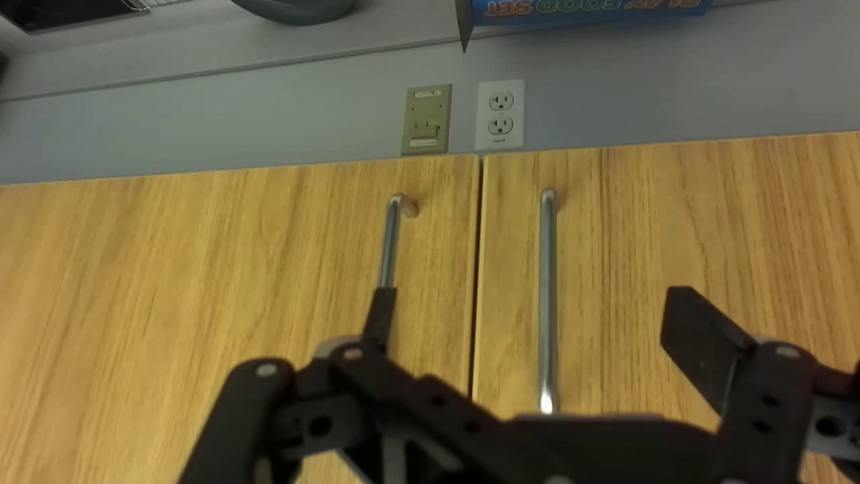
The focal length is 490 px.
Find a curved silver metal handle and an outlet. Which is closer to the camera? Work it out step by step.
Curved silver metal handle: at (547, 338), depth: about 21.1 cm
Outlet: at (500, 125), depth: about 68.5 cm
Compare the depths: 21.1 < 68.5
Answer: curved silver metal handle
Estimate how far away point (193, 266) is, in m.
0.315
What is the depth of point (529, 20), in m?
0.623
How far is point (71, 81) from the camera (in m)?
1.010
